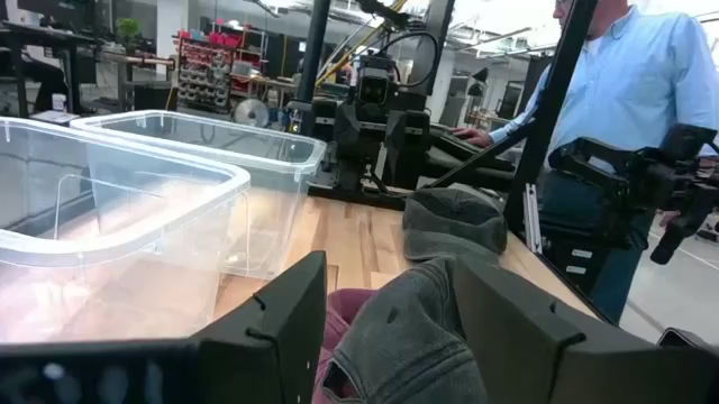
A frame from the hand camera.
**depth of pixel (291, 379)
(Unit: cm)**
6.7 cm

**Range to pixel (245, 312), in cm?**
6.7 cm

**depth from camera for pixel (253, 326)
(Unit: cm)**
6.2 cm

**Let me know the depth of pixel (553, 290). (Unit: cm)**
53.1 cm

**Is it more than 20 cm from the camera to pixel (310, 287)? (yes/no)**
no

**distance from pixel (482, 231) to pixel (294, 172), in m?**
0.314 m

